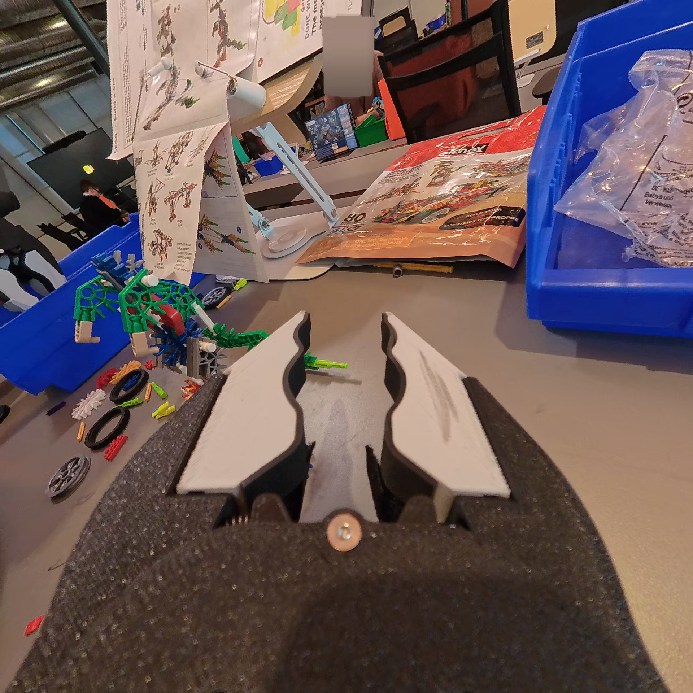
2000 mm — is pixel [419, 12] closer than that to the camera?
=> no
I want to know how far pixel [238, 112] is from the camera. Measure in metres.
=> 0.253 m
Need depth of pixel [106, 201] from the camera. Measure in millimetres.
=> 3563 mm
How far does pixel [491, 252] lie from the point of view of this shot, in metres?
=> 0.226 m
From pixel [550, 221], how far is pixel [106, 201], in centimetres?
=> 487.6 cm
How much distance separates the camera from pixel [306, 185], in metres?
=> 0.346 m
